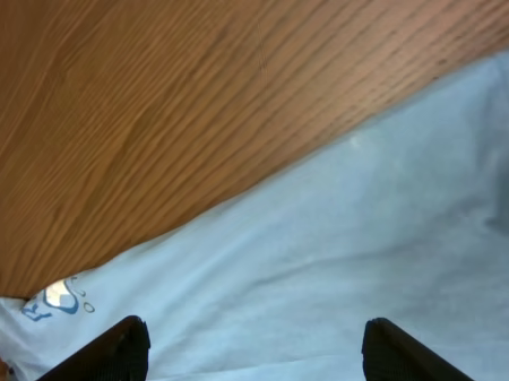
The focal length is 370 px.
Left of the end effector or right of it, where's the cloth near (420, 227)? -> Right.
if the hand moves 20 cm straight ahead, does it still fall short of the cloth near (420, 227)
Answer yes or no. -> No.
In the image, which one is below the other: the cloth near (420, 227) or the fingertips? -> The fingertips.
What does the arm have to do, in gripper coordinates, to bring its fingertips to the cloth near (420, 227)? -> Right by 10.0 cm, down by 3.6 cm and forward by 12.6 cm.
